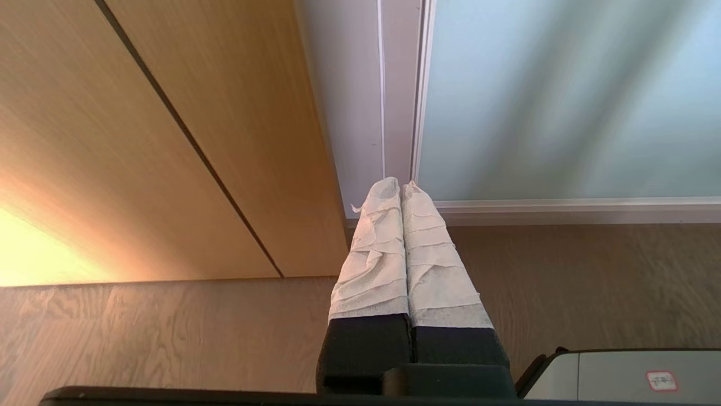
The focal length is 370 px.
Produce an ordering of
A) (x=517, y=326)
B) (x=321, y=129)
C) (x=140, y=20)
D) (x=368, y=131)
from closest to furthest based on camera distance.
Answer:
(x=140, y=20) < (x=321, y=129) < (x=368, y=131) < (x=517, y=326)

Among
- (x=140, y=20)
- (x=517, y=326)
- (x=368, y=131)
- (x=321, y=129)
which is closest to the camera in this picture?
(x=140, y=20)

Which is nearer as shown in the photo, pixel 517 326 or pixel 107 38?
pixel 107 38

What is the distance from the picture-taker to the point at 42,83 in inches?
13.99

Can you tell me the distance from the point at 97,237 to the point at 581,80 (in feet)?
2.732

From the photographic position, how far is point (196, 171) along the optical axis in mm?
481

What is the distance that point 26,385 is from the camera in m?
0.760

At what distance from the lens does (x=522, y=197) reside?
818mm

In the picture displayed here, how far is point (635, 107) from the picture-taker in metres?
0.593

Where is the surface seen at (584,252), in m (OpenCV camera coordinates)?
(0.518, 0.101, 0.843)

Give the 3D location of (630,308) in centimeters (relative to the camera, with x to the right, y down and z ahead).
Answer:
(57.4, 21.1, 77.1)

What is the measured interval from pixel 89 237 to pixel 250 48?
522mm

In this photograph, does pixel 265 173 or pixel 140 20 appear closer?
pixel 140 20

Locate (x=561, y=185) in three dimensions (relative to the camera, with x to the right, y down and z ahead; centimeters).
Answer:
(42.9, -5.1, 77.7)

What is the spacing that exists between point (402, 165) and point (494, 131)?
0.174 metres

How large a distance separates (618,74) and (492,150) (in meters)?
0.221

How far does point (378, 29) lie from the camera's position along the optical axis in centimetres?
44.9

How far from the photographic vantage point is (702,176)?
737mm

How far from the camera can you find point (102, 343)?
0.797 metres

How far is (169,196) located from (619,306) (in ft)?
2.935

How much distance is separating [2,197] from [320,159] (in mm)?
472

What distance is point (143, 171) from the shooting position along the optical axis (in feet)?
1.561

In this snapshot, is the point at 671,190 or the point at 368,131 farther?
the point at 671,190
